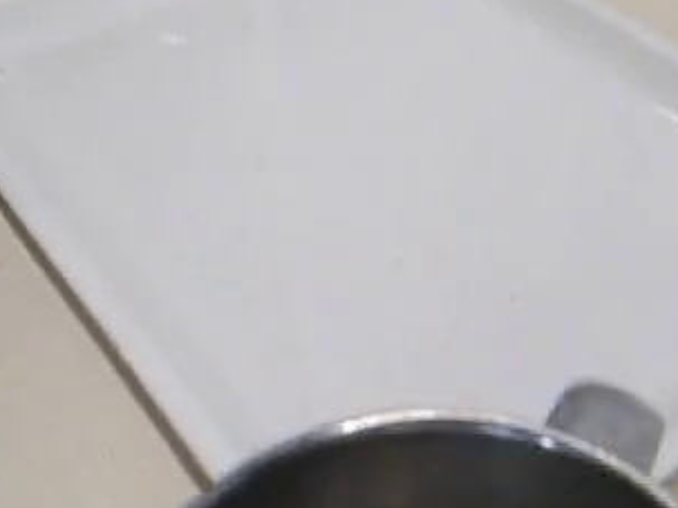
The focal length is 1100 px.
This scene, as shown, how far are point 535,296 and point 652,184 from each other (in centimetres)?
5.8

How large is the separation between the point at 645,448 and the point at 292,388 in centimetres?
11.5

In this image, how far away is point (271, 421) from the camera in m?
0.25

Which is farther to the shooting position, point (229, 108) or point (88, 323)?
point (229, 108)

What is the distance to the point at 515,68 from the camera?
35.5cm

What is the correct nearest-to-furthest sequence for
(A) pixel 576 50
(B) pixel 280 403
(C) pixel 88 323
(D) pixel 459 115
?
(B) pixel 280 403 → (C) pixel 88 323 → (D) pixel 459 115 → (A) pixel 576 50

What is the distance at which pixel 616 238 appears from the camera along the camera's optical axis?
0.968 ft

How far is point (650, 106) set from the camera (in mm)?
339

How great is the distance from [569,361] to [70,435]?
0.12m

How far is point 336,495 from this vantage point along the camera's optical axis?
15.1 cm

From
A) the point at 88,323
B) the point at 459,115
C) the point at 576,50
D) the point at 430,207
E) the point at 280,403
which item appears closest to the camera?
the point at 280,403

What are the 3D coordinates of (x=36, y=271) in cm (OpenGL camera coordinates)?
(-7.9, -0.5, -29.1)

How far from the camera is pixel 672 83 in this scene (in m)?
0.34

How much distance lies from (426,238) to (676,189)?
74 millimetres

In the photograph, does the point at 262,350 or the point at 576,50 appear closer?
the point at 262,350

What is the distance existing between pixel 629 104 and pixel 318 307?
0.422 feet

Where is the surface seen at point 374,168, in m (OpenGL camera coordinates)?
(0.010, 0.025, -0.318)

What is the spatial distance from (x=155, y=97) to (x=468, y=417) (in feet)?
0.72

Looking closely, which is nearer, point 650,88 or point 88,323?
point 88,323

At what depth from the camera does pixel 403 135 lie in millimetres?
329

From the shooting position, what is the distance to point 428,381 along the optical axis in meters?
0.26

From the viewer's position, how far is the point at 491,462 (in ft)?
0.49

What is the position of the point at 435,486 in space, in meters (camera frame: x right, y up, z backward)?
(0.013, -0.032, -0.154)
